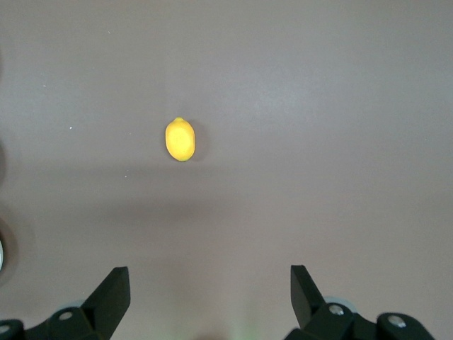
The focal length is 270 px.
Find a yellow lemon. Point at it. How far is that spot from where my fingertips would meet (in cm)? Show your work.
Where the fingertips would meet: at (210, 270), depth ≈ 16.4 cm
Yellow lemon: at (180, 134), depth ≈ 55.4 cm
Forward = object depth - fingertip depth = 55.4 - 16.4 = 39.0 cm
Right of the fingertips ≈ -8.6 cm
Down from the fingertips ≈ -13.4 cm
Total distance = sqrt(forward^2 + right^2 + down^2) = sqrt(39.0^2 + (-8.6)^2 + (-13.4)^2) = 42.1 cm
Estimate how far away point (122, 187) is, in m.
0.625
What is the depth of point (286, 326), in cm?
68.8
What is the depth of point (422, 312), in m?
0.683
